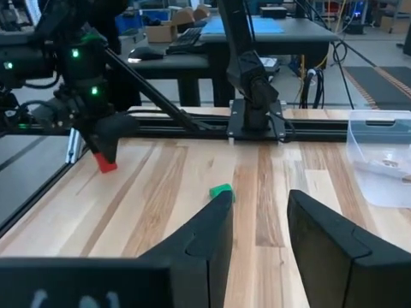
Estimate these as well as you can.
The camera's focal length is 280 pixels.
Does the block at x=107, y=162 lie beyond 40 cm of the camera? yes
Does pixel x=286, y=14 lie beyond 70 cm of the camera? yes
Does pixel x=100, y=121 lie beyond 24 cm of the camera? yes
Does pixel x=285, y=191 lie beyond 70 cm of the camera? no
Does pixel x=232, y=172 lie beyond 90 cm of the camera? no
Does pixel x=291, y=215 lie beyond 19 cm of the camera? no
